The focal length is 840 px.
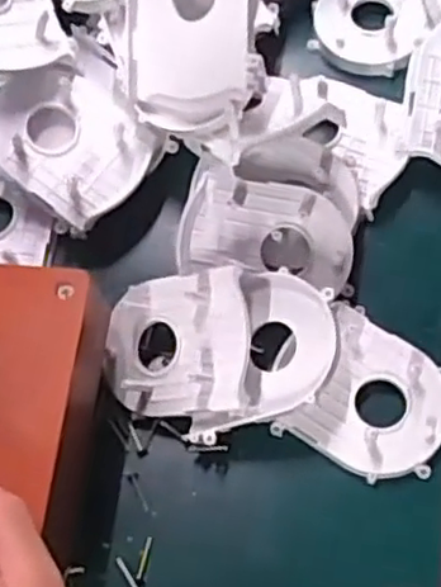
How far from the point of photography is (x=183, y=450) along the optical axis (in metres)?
0.391

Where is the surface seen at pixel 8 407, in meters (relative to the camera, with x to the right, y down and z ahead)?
(-0.086, 0.046, 0.342)

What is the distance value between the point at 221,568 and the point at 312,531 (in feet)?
0.144

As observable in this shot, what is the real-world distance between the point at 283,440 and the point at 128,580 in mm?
94

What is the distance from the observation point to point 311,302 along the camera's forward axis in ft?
1.245

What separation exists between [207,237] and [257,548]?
0.481ft

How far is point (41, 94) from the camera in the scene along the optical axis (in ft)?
1.410

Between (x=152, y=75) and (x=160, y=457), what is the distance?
18.3 centimetres

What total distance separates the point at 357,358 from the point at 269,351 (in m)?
0.045

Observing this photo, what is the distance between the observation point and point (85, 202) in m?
0.423

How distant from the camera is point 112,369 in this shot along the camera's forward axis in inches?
15.86

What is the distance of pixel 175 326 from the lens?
0.389 metres

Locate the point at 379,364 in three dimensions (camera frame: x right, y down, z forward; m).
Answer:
(0.075, 0.033, 0.391)

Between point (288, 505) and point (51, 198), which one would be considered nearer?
point (288, 505)

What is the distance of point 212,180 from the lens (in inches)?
15.92

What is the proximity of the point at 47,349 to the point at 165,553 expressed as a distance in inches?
4.26

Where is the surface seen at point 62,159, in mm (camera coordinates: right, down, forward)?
(-79, -67, 425)

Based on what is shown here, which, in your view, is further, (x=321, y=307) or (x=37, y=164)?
(x=37, y=164)

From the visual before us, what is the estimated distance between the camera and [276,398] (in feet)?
1.223

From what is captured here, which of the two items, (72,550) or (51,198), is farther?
(51,198)

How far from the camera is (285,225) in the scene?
0.403 metres
